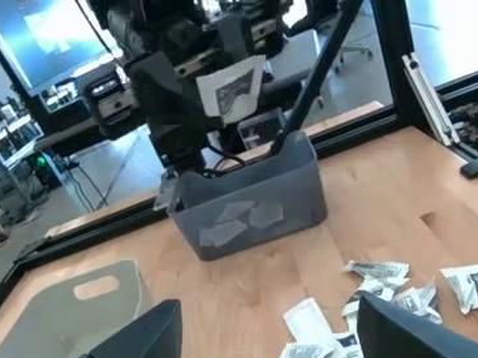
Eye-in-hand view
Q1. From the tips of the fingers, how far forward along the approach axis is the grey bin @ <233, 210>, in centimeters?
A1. Estimated 39.4 cm.

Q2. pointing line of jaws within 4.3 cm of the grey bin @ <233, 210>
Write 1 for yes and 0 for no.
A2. 0

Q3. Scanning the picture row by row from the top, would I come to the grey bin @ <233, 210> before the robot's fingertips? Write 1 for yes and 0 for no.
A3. 1.

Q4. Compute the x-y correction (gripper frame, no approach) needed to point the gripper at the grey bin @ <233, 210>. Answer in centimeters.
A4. Go 0.4 cm to the left and 8.7 cm down.

